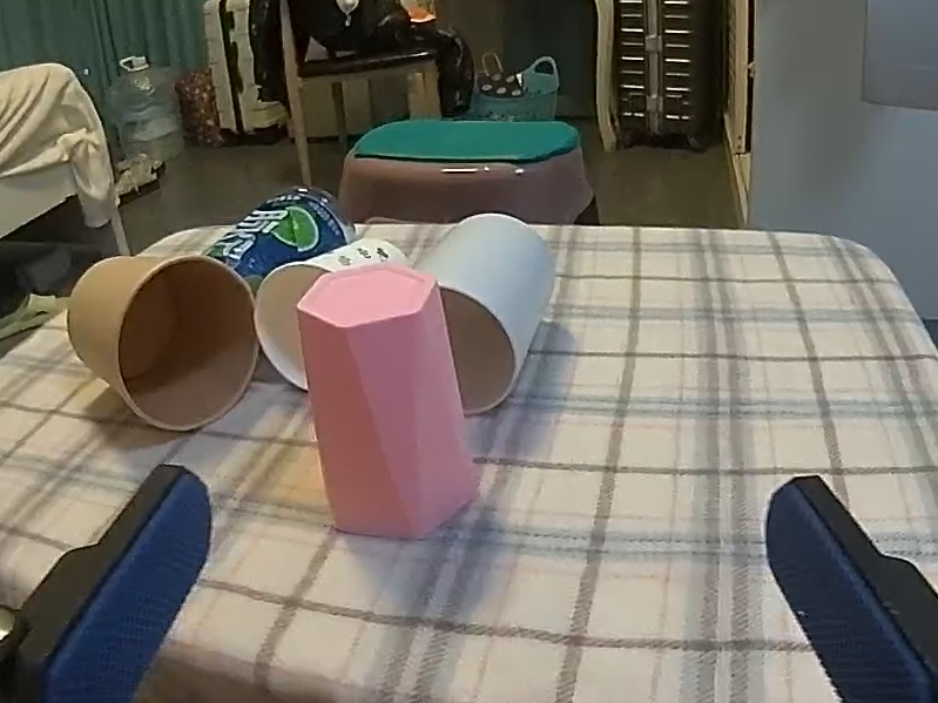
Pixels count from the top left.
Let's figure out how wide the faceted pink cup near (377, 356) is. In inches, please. Looks like 2.2 inches.
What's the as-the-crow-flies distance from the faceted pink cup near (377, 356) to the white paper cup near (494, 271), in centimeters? They're about 11.0 centimeters apart.
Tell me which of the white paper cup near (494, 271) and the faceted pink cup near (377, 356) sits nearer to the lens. Looks like the faceted pink cup.
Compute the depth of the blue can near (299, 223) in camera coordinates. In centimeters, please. It's about 43.0 centimeters away.
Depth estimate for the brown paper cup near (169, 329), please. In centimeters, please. Around 40.5 centimeters.
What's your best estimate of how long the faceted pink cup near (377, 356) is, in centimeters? Looks like 10.7 centimeters.
